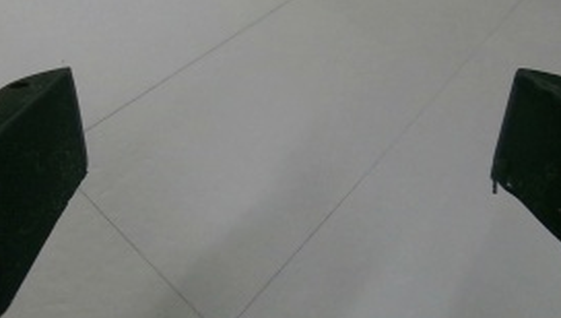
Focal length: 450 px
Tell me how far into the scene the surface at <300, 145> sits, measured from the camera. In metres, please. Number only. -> 0.185
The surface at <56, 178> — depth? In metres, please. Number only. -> 0.083
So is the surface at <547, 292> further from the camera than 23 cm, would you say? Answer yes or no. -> No
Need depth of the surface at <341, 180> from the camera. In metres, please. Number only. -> 0.178
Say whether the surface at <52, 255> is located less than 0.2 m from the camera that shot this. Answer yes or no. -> Yes
